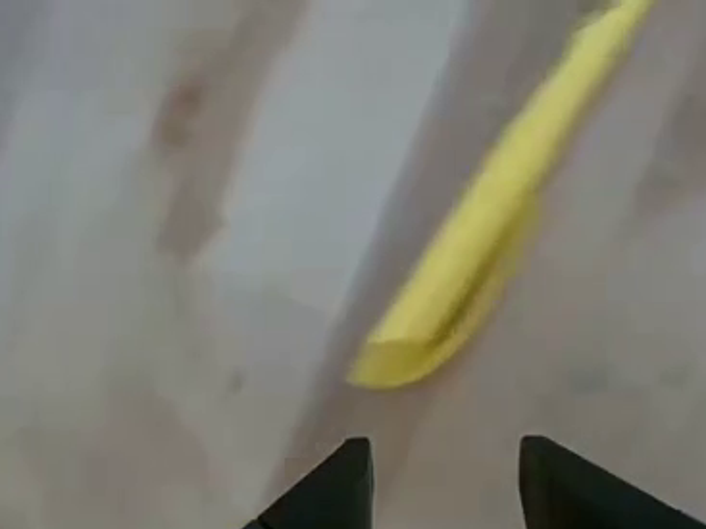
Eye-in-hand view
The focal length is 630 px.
Estimate the gripper-frame move that brings the fingertips to the yellow stick. (in cm)
=> Right 1.6 cm / up 3.8 cm / forward 4.3 cm
